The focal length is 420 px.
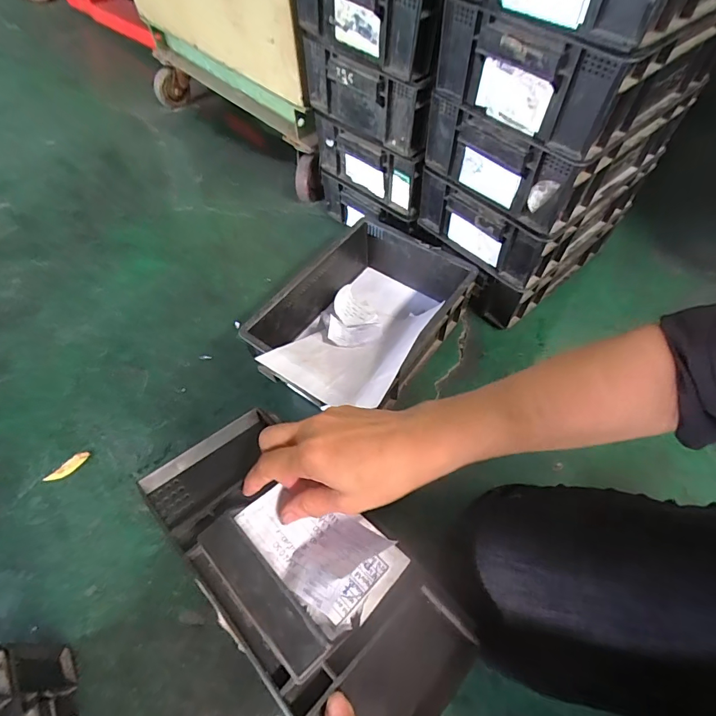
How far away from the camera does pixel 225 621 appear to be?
0.256m

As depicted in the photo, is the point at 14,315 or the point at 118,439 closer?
the point at 118,439

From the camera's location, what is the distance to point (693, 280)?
2.865 ft

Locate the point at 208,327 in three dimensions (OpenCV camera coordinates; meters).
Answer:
(-0.292, -0.060, 0.829)

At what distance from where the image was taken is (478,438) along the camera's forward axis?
0.265 metres

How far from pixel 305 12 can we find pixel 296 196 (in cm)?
39.4

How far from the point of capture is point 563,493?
34.6 centimetres

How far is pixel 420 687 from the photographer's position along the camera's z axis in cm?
25.2

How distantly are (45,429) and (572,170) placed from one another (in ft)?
2.921

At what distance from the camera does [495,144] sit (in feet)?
1.840

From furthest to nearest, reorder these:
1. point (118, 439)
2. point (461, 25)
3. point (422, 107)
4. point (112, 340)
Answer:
point (112, 340) → point (118, 439) → point (422, 107) → point (461, 25)

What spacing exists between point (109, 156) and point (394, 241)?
3.057ft

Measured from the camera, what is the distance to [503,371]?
747 mm

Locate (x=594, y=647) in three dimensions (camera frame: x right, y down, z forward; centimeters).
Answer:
(14.8, 18.1, 26.5)

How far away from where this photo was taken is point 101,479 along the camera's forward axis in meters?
0.674

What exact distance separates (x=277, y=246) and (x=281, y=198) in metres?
0.154

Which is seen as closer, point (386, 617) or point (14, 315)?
point (386, 617)

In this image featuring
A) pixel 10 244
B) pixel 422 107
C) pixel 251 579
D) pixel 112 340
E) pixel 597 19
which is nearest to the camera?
pixel 251 579

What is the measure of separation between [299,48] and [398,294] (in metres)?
0.452

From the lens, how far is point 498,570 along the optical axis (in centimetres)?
28.2

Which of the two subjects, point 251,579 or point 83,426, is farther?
point 83,426

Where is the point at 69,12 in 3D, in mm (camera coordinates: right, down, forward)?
(-1238, -1487, 1822)

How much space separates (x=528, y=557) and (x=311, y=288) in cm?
57.6
